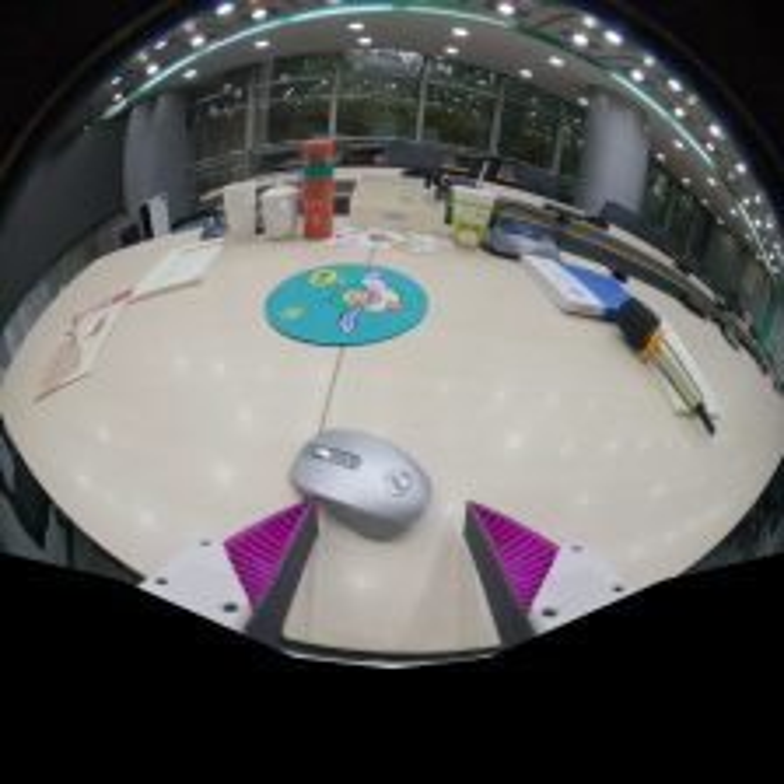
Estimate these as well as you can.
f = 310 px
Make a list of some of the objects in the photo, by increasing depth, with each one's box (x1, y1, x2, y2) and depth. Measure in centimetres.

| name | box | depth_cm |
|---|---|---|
| silver computer mouse | [290, 430, 430, 539] | 18.5 |
| round teal mouse pad | [266, 266, 427, 346] | 37.5 |
| blue and white box | [522, 256, 630, 322] | 45.5 |
| white notepad | [133, 238, 224, 301] | 46.4 |
| red bottle | [301, 140, 336, 238] | 46.7 |
| white paper cup | [452, 186, 497, 252] | 49.2 |
| white mug | [262, 186, 301, 238] | 49.8 |
| white paper cup | [224, 182, 256, 242] | 49.9 |
| cardboard box | [350, 175, 444, 231] | 62.4 |

